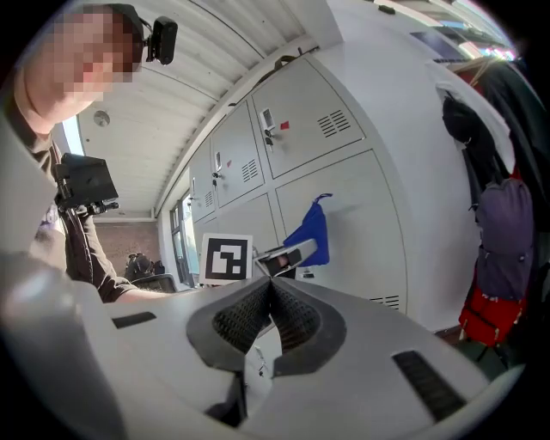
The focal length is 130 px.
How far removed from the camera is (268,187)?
37.7 cm

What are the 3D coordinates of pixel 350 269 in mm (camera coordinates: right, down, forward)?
(168, 116, 253)

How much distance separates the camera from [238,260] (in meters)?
0.154

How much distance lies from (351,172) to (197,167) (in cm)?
77.8

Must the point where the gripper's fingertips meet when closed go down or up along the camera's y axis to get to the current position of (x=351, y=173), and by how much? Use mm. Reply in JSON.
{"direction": "up", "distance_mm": 148}

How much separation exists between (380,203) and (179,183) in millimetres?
2891

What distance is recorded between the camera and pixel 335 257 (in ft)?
0.893

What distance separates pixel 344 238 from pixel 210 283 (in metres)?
0.263

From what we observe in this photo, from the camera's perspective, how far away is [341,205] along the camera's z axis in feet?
0.871

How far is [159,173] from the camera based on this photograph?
2008 mm

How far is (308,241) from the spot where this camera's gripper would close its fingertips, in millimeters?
130

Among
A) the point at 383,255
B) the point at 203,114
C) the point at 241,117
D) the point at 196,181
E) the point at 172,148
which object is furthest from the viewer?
the point at 172,148

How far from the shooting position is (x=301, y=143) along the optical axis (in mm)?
315

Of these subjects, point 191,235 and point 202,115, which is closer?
point 202,115

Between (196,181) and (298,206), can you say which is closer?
(298,206)

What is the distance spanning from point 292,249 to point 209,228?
512 mm

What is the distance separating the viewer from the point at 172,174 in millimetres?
2038

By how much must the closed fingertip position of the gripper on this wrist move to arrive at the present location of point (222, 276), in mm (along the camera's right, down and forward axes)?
(-56, 19, 37)

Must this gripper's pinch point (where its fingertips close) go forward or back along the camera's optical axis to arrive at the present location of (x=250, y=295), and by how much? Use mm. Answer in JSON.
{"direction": "back", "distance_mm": 29}

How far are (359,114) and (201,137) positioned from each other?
187.0cm

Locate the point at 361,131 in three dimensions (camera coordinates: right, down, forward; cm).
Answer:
(19.7, -19.2, 22.9)

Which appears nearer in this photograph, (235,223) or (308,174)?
(308,174)

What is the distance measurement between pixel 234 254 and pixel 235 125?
0.553 meters

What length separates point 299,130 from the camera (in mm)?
316

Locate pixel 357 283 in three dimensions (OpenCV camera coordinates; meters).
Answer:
(0.184, 0.147, 0.242)

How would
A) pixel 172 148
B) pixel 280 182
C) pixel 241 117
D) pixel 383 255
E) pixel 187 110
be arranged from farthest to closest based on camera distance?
pixel 172 148
pixel 187 110
pixel 241 117
pixel 280 182
pixel 383 255

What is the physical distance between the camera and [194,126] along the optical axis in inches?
55.94
